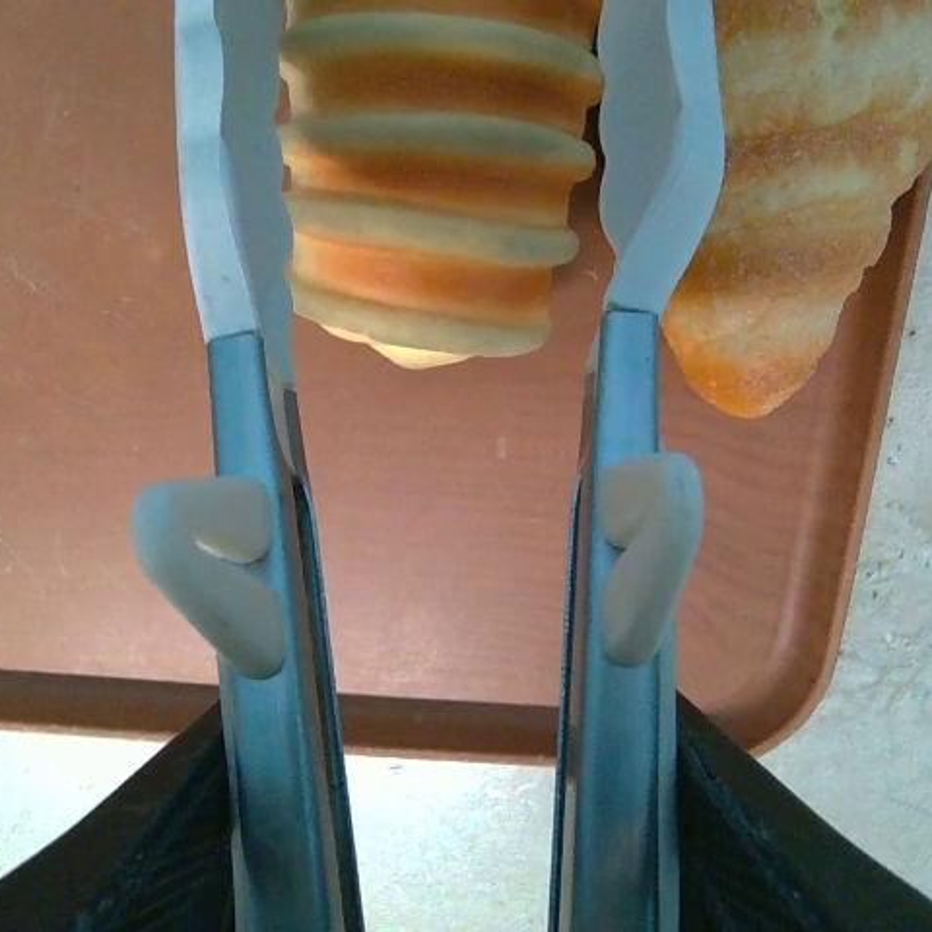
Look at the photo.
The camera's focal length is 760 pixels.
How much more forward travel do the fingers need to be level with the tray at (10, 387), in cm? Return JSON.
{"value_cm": 10.2}
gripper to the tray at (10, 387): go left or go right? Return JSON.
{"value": "left"}
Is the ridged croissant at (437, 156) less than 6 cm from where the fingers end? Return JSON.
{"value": false}
